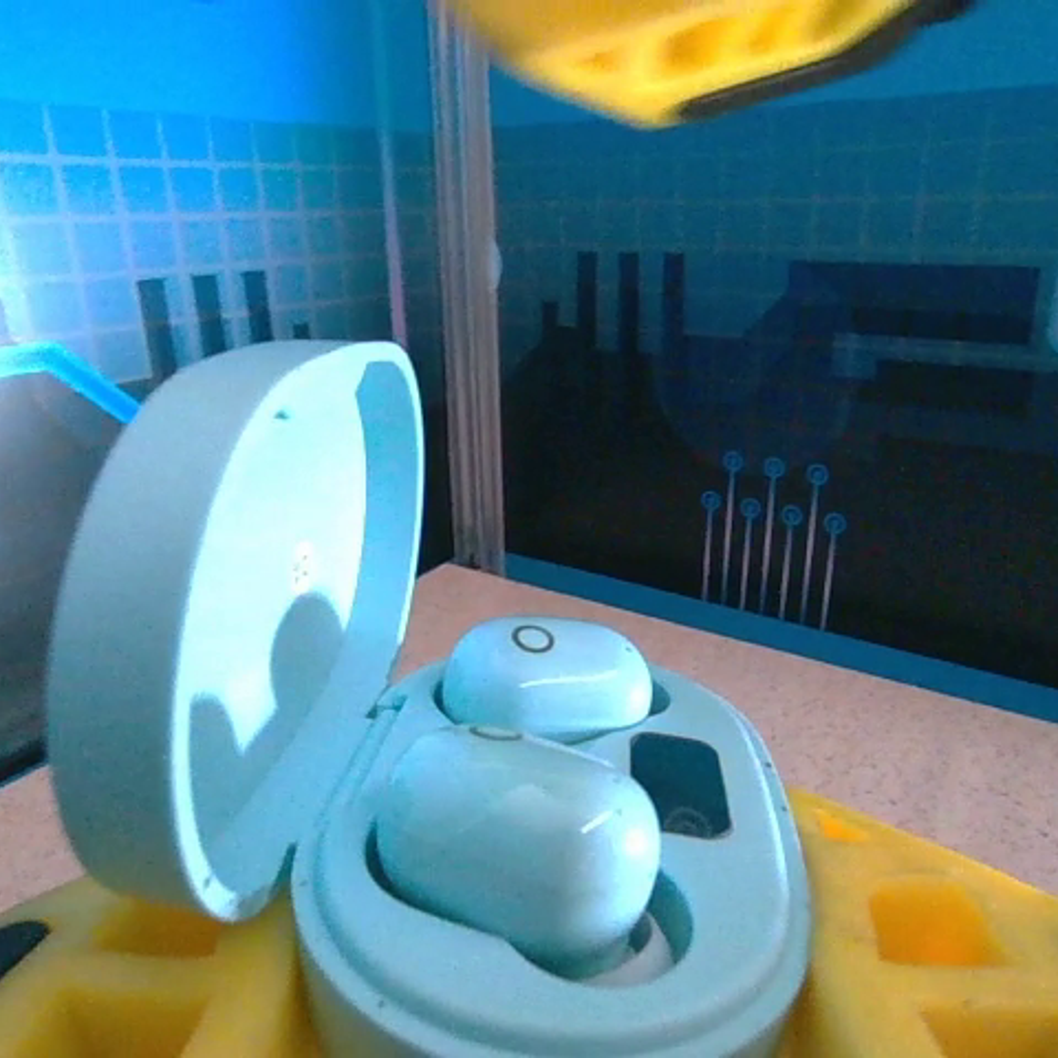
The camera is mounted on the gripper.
Which of the image's two halves, right or left, should you print if you want the part of the charging case at (230, 726) in the print? Return JSON.
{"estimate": "left"}
Suppose you trimmed away the right half of the picture. Would most of the charging case at (230, 726) remain? Return JSON.
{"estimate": "yes"}
